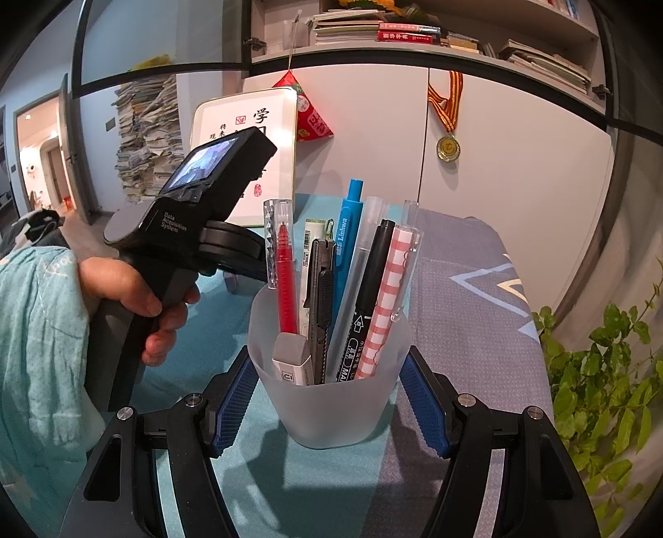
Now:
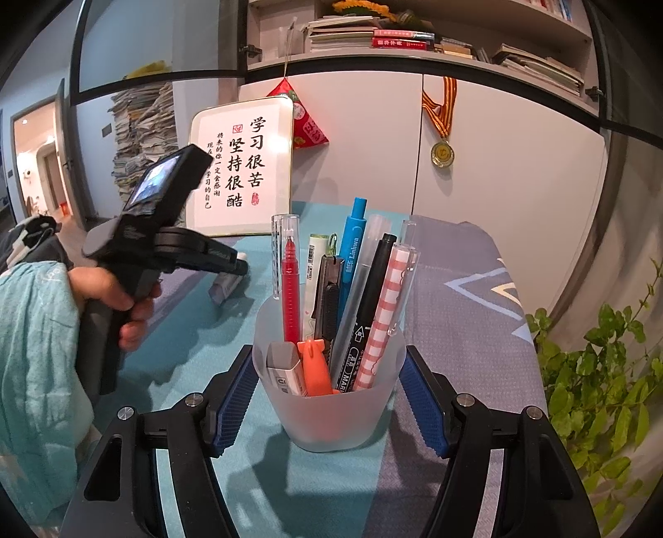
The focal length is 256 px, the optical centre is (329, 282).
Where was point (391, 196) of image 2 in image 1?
[396, 190]
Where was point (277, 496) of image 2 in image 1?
[273, 493]
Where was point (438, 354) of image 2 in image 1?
[443, 350]
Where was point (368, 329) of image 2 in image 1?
[368, 318]
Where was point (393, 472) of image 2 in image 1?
[394, 472]
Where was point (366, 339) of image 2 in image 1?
[366, 327]
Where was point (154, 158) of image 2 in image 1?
[158, 151]
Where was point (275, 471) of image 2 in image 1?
[271, 468]
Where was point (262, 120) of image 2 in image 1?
[265, 111]
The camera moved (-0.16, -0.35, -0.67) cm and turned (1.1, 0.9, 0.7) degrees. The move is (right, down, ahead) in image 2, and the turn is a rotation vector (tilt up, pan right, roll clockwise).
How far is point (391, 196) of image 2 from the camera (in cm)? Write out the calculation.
Match in image 1: (396, 190)
Lens distortion: too large to triangulate
Depth by eye: about 61.9 cm
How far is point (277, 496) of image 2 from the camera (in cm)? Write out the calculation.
Match in image 1: (273, 493)
Lens distortion: too large to triangulate
Depth by eye: about 11.6 cm
